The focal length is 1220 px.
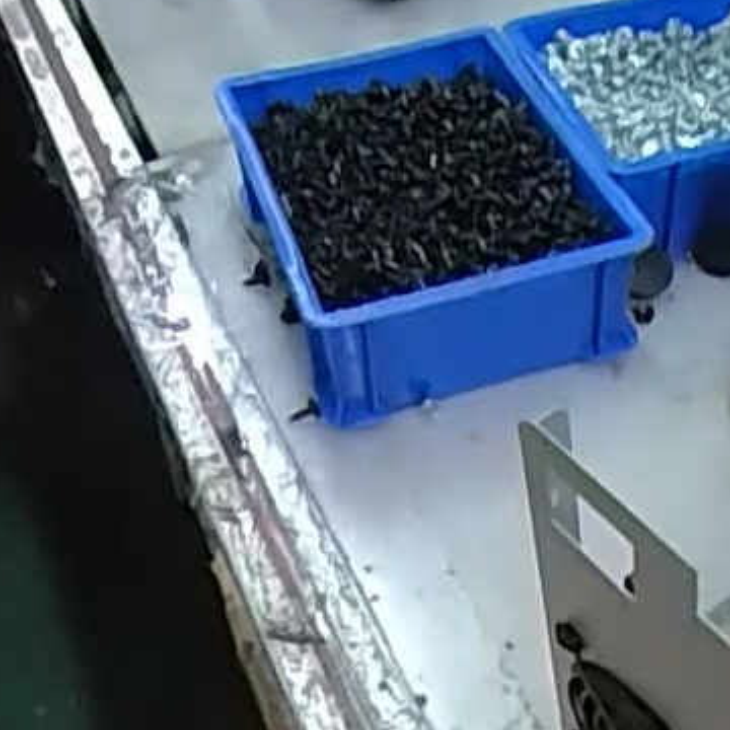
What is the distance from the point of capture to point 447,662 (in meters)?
0.422

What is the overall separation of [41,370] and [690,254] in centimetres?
95.5

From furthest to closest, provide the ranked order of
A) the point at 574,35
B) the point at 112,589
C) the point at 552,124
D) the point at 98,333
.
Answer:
the point at 112,589 > the point at 98,333 > the point at 574,35 > the point at 552,124

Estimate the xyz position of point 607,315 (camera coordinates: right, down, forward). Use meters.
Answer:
(0.102, -0.021, 0.509)

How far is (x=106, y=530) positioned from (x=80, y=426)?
13.4 cm

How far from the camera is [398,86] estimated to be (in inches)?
23.75

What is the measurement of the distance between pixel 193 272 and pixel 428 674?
0.836 feet

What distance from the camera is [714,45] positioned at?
0.626 metres

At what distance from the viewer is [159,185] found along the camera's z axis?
2.092 ft

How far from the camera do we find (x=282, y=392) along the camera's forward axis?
52.8cm

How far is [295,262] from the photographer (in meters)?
0.471

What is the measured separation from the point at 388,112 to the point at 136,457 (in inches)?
34.85

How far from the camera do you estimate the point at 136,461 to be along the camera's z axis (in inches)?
55.03

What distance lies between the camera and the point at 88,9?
79.3 centimetres

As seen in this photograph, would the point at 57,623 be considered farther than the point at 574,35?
Yes

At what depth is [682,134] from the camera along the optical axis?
1.834 ft

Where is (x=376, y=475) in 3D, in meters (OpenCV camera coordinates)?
(0.005, 0.045, 0.496)

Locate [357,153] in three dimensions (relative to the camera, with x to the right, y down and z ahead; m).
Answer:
(-0.003, -0.095, 0.553)

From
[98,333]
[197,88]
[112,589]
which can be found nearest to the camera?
[197,88]

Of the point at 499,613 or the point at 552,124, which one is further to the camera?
the point at 552,124

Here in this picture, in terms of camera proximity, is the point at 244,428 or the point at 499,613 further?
the point at 244,428

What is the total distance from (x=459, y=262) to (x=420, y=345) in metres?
0.039

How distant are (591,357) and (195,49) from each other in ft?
1.129
